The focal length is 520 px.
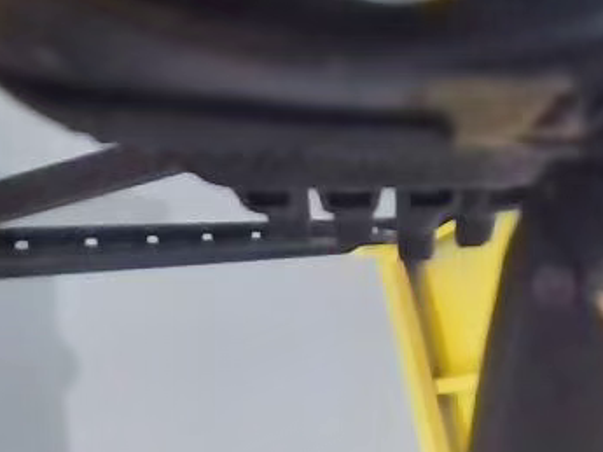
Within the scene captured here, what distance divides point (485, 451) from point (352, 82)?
0.146ft

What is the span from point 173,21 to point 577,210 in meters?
0.043

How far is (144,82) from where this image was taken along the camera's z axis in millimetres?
57

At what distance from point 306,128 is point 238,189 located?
1.19 inches

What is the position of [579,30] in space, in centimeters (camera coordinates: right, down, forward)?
(2.5, -1.7, 4.6)

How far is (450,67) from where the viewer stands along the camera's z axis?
0.050 meters

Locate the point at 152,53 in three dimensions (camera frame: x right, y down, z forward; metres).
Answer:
(-0.013, -0.016, 0.054)

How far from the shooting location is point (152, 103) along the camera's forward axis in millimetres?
59

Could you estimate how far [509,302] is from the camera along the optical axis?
2.24 inches

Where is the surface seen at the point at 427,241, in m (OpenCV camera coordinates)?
(0.031, 0.004, 0.127)

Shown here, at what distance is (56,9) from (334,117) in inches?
1.02

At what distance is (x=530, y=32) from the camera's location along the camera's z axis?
47 mm

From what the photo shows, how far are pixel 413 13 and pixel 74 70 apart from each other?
3.3cm

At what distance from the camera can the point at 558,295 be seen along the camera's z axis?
5.1 centimetres

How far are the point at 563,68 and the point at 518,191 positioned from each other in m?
0.028

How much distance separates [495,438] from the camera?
56 millimetres

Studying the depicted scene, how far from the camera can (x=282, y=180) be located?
2.98 inches

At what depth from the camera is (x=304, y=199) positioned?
0.096 meters
